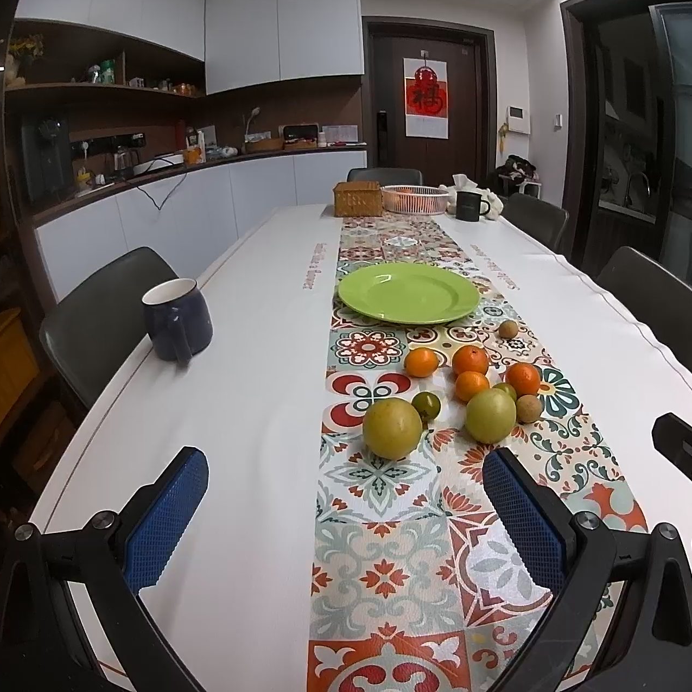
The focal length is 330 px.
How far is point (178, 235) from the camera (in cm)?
133.2
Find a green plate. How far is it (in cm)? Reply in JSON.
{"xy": [404, 293], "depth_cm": 52.7}
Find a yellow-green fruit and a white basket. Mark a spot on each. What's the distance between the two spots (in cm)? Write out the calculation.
Yellow-green fruit: at (392, 423), depth ~ 25.4 cm
White basket: at (398, 198), depth ~ 104.9 cm
Difference in the image plane ~ 61.0 cm
Depth difference = 104.9 - 25.4 = 79.5 cm
Straight-line distance = sqrt(difference in the image plane**2 + depth difference**2) = sqrt(61.0**2 + 79.5**2) = 100.2 cm
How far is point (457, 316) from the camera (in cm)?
42.9
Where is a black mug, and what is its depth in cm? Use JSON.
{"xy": [468, 210], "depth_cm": 98.1}
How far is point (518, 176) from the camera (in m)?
1.825
